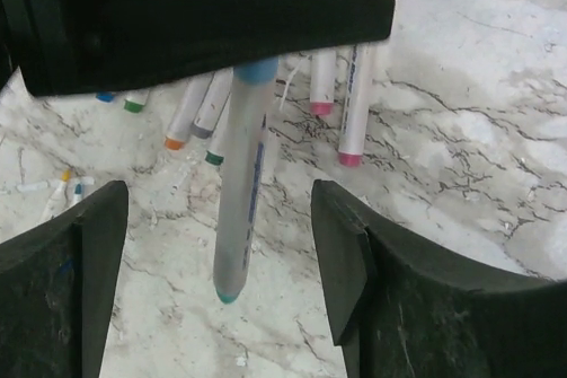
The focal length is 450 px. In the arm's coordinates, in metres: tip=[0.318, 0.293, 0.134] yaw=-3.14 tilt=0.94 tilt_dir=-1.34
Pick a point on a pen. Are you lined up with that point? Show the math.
Pen: at (254, 80)
Spot straight below the gripper: (281, 169)
Offset right in the picture ~ 0.019 m (measured in the arm's xy plane; from this camera angle, the point appears left of the landing spot)
Offset up in the picture ~ 0.031 m
Picture right, in the arm's axes = (cos(yaw), sin(yaw)) = (cos(-3.14), sin(-3.14)) = (-1.000, -0.002)
Picture up, in the arm's axes = (-sin(yaw), cos(yaw)) = (0.002, -1.000)
Move = offset right * picture right + offset up * picture up = 0.019 * (-1.000, -0.002) + 0.031 * (0.002, -1.000) = (-0.019, -0.031) m
New position = tip + move = (0.318, 0.293) + (-0.019, -0.031) = (0.299, 0.262) m
Distance to move = sqrt((-0.019)**2 + (-0.031)**2) = 0.036 m
Lined up (within 0.02 m)? 0.036 >= 0.02, so no
